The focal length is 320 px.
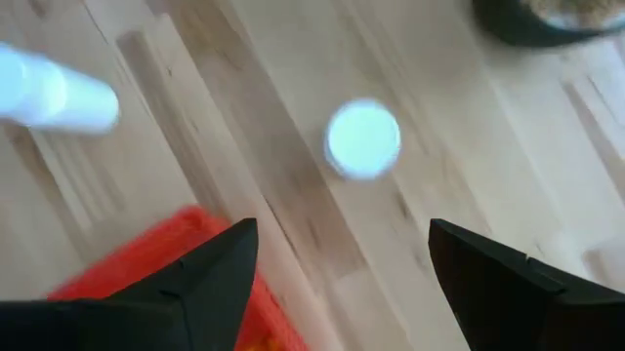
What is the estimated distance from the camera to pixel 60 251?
232 mm

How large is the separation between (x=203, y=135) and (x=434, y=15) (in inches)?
7.27

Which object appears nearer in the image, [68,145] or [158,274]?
[158,274]

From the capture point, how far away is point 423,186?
0.224 meters

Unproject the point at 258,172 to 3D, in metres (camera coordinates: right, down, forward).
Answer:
(-0.042, -0.003, 0.228)

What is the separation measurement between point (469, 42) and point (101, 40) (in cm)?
26.6

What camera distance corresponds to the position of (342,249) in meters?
0.226

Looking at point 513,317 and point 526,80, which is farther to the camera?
point 526,80

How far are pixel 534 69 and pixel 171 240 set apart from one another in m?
0.283

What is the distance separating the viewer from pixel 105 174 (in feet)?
0.758

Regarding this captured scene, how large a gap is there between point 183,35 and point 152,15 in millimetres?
28

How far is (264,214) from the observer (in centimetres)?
22.8

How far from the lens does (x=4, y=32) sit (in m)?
0.234

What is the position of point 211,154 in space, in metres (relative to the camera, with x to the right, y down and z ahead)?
(-0.076, -0.016, 0.229)

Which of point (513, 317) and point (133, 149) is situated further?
point (133, 149)

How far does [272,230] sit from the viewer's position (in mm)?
227

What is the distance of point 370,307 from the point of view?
0.740ft

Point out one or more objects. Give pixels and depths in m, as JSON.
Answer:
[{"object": "white bottle", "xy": [362, 138], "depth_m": 0.153}]
